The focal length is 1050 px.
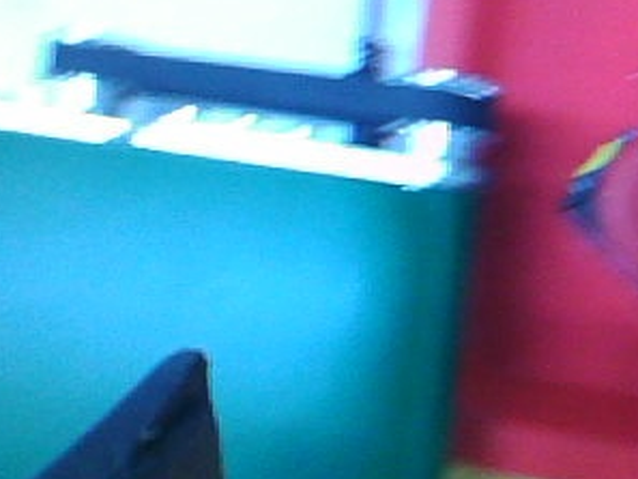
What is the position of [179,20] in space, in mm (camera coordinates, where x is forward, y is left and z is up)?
(313, 41, 65)

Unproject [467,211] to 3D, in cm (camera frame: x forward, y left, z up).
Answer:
(23.5, -3.3, 0.6)

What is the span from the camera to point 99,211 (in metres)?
0.243

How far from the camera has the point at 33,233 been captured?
245 millimetres

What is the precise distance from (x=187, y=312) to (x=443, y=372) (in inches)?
2.28

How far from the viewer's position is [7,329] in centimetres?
24.7

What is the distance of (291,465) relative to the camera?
9.40 inches

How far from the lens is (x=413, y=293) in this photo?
0.234m

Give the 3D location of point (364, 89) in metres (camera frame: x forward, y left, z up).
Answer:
(0.242, -0.010, 0.035)

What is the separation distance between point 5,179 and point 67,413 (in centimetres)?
5.3

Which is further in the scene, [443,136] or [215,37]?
[215,37]

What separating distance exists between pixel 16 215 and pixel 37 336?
0.027 metres

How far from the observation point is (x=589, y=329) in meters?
0.297

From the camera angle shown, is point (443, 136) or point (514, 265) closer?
point (443, 136)

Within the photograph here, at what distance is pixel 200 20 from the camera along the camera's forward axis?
12.30 inches

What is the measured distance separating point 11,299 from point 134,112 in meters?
0.051

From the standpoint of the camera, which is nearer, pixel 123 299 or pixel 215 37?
pixel 123 299

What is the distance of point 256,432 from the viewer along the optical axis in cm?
24.0

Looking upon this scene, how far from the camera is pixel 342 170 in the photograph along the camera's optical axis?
0.237m

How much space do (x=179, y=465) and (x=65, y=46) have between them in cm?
18.9
